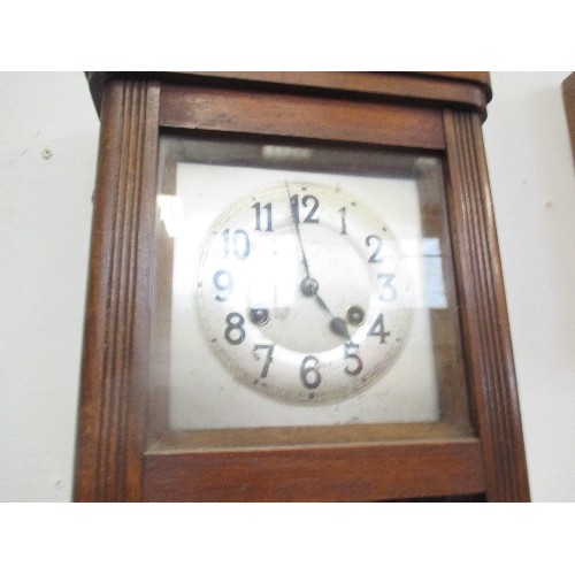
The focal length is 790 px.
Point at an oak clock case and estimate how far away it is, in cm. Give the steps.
Position in the image: (294, 293)
Endpoints: (208, 73), (377, 497)
Span in pixels = √((377 - 208)² + (497 - 73)²) = 456 px
True span ≈ 33.8 cm
Depth = focal length · true span / span in pixels = 790 · 33.8 / 456 = 58.6 cm
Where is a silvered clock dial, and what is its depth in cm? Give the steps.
Position in the image: (303, 291)
Endpoints: (240, 199), (367, 385)
Span in pixels = √((367 - 240)² + (385 - 199)²) = 225 px
True span ≈ 17.0 cm
Depth = focal length · true span / span in pixels = 790 · 17.0 / 225 = 59.7 cm
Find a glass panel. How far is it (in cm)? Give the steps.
Position in the image: (303, 288)
Endpoints: (158, 237), (459, 343)
Span in pixels = √((459 - 158)² + (343 - 237)²) = 319 px
True span ≈ 24.1 cm
Depth = focal length · true span / span in pixels = 790 · 24.1 / 319 = 59.7 cm
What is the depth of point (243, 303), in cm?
58.4
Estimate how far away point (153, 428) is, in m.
0.543
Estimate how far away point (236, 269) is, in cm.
58.9
